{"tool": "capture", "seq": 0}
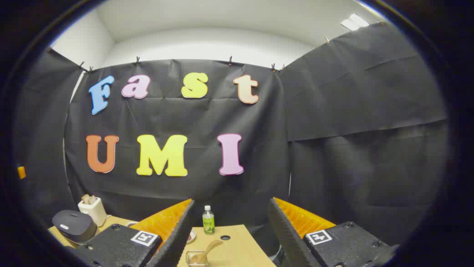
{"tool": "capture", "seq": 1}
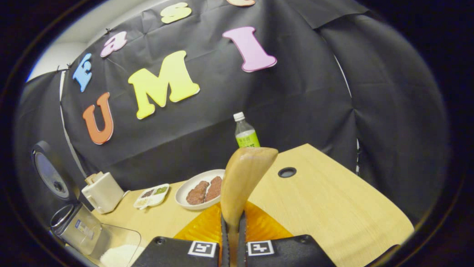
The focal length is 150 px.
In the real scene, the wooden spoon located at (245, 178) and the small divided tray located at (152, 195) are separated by 0.556 meters, point to point.
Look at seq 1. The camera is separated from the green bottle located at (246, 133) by 0.426 meters.
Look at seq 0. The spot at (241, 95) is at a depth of 1.092 meters.
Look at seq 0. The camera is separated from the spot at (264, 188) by 0.963 meters.
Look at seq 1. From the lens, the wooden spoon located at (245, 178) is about 0.081 meters away.
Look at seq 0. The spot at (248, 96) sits 1.101 meters from the camera.
